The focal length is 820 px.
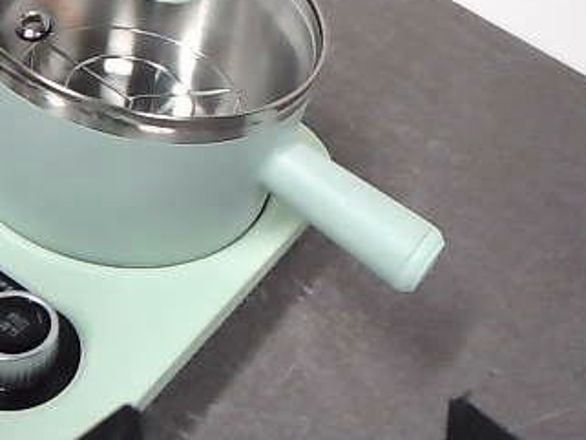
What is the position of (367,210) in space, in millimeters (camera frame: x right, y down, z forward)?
(31, -4, 343)

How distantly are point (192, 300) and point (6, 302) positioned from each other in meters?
0.08

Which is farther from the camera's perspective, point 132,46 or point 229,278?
point 132,46

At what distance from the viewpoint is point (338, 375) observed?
1.406 feet

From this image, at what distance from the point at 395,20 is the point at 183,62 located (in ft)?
1.02

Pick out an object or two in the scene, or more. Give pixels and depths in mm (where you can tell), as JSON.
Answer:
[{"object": "mint-green steamer pot", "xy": [108, 179], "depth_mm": 324}, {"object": "glass lid", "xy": [137, 13]}]

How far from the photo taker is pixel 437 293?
19.28 inches

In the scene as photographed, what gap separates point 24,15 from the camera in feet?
1.25

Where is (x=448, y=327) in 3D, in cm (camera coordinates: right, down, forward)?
(9.0, 6.2, 47.4)

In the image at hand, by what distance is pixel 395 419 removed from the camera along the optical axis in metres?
0.42

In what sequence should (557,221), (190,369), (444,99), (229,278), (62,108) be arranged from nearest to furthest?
1. (62,108)
2. (229,278)
3. (190,369)
4. (557,221)
5. (444,99)

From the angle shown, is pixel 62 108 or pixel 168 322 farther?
pixel 168 322

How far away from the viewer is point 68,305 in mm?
344

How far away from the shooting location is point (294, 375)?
42.1 centimetres

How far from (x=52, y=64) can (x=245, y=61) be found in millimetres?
93

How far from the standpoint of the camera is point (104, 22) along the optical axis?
0.41 m

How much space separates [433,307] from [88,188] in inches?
9.15

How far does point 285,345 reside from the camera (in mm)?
432
